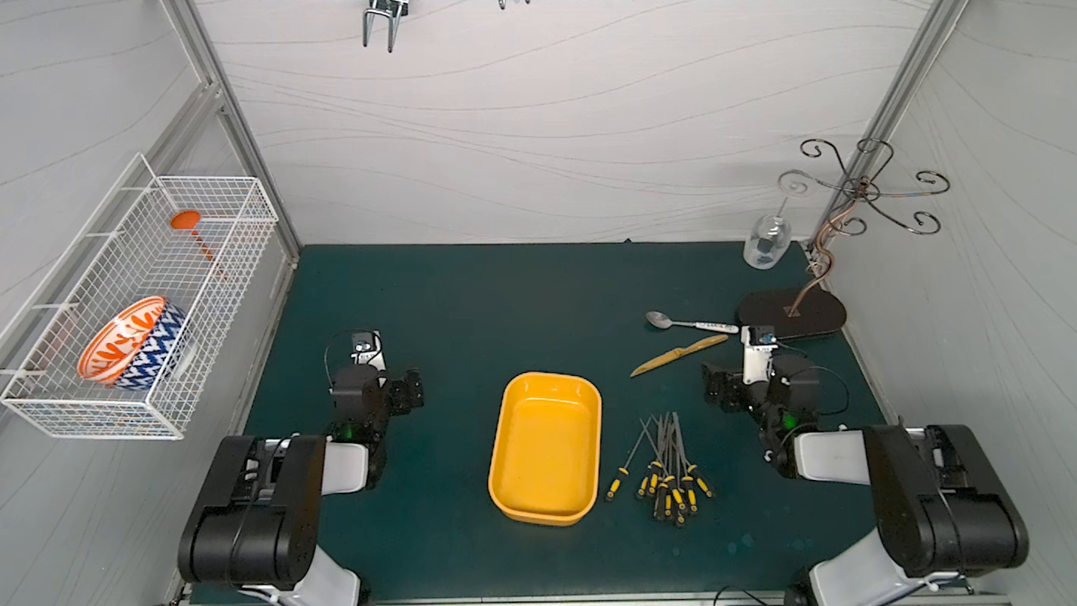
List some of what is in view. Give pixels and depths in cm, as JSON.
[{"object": "spoon with white cartoon handle", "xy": [652, 318], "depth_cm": 109.5}]
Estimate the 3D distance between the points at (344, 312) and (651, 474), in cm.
65.9
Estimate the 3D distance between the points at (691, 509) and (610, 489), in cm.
12.6
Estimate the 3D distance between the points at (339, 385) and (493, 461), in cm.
26.5
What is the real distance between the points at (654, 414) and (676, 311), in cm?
24.9
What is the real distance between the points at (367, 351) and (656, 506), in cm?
50.1
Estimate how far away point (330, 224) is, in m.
1.22
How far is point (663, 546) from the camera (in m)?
0.83
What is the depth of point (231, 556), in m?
0.44
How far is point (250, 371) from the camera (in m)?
1.09
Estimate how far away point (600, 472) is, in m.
0.84
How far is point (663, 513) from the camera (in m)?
0.85
